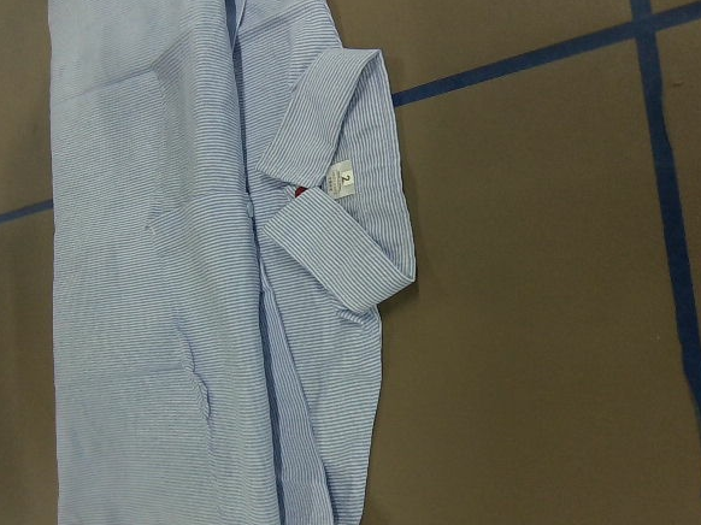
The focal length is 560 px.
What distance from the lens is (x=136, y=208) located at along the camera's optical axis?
496mm

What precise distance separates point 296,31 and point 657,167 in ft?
0.875

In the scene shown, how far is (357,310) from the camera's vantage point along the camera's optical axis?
0.376 metres

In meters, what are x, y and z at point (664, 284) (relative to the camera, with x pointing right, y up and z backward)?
(0.169, -0.012, -0.303)

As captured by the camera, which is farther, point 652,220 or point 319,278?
point 319,278

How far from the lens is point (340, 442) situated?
38.1 cm

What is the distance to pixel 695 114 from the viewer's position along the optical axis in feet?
0.983

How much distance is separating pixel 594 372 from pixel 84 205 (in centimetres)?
46.0

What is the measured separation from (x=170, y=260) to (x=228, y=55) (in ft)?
0.572

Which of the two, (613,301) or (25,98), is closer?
(613,301)

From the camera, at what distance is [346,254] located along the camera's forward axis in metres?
0.384

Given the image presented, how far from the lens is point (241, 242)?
1.413 ft

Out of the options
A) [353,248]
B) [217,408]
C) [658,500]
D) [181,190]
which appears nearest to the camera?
[658,500]

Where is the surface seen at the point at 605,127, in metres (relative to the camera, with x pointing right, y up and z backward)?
(0.146, 0.078, -0.320)

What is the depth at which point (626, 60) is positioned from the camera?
1.040ft

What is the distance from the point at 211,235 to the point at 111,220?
130mm

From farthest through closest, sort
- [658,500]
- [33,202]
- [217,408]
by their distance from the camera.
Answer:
[33,202], [217,408], [658,500]

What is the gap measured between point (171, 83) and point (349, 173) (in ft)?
0.664

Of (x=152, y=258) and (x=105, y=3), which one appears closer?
(x=152, y=258)

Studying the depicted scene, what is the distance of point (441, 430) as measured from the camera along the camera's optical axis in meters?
0.357

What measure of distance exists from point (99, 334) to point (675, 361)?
0.452 metres

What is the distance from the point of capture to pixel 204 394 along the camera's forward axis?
1.460ft

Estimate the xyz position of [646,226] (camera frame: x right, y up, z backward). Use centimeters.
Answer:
(16.3, 2.0, -30.8)
